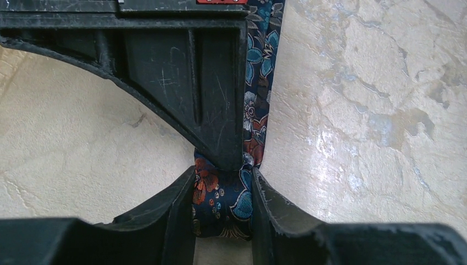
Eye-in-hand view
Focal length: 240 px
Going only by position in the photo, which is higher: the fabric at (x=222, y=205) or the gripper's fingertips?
The gripper's fingertips.
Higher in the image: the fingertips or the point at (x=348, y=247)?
The fingertips.
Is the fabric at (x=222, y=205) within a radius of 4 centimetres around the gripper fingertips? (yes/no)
Yes.
